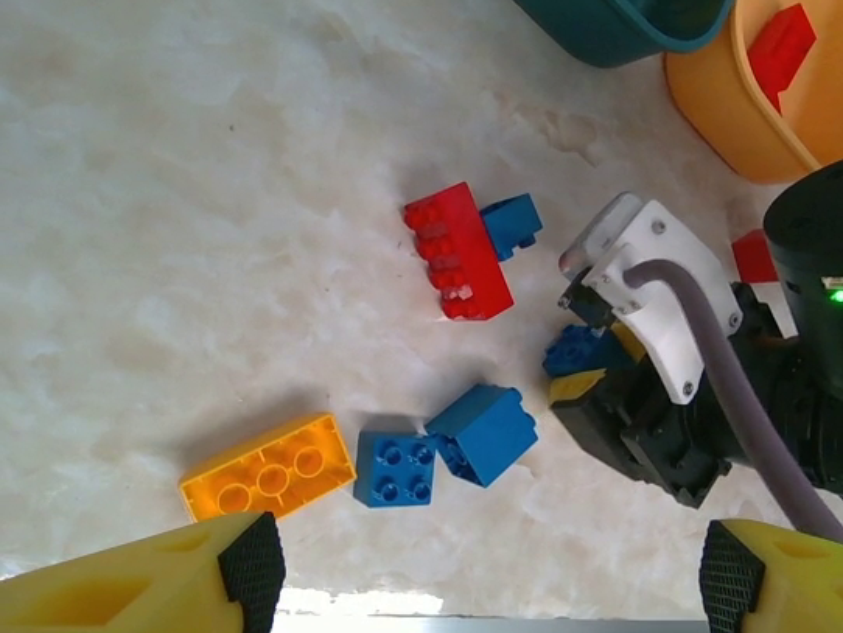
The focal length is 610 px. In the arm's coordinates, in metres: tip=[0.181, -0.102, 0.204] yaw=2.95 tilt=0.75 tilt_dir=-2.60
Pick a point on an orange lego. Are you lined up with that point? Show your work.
Orange lego: at (268, 468)
Going straight down, the gripper lands at: (225, 409)
Error right in the image ≈ 0.014 m
Error up in the image ≈ -0.023 m
Image right, in the arm's axes = (cos(yaw), sin(yaw)) = (cos(2.95), sin(2.95)) = (-0.982, 0.190)
Image up, in the arm's axes = (-sin(yaw), cos(yaw)) = (-0.190, -0.982)
Move = error right * image right + error up * image up = 0.014 * (-0.982, 0.190) + (-0.023) * (-0.190, -0.982) = (-0.009, 0.025) m
Target = tip + move = (0.181, -0.102) + (-0.009, 0.025) = (0.172, -0.077) m
Distance to move = sqrt((-0.009)^2 + 0.025^2) = 0.027 m
Lined up (within 0.02 m)? 0.027 >= 0.02, so no
